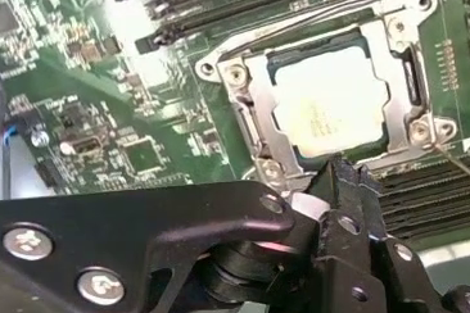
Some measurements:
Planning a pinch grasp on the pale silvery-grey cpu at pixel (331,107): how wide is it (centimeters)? Around 4.9 cm, I'd say.
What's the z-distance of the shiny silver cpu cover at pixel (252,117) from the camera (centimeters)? The camera is 22.3 cm from the shiny silver cpu cover at pixel (252,117).
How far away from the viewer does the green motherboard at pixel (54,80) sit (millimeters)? Its depth is about 222 mm.
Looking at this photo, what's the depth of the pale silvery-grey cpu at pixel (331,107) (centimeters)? About 21.8 cm from the camera.
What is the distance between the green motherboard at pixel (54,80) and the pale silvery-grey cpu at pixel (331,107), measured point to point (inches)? approx 4.8 in
